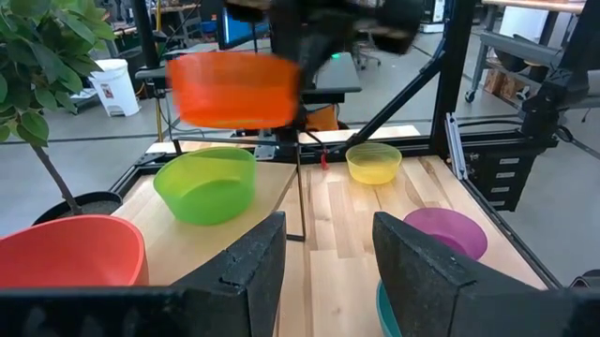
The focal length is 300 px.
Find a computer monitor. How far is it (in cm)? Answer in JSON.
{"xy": [234, 31], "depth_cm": 89.7}
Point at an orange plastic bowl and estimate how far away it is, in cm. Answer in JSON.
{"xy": [78, 251], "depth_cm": 25.3}
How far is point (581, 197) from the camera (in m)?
1.866
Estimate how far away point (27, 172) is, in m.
2.619
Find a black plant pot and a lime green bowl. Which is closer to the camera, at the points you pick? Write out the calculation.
Black plant pot: pixel (98, 202), depth ≈ 50.4 cm
Lime green bowl: pixel (204, 181), depth ≈ 40.5 cm
Depths: 40.5 < 50.4
Answer: lime green bowl
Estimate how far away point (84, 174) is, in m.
2.523
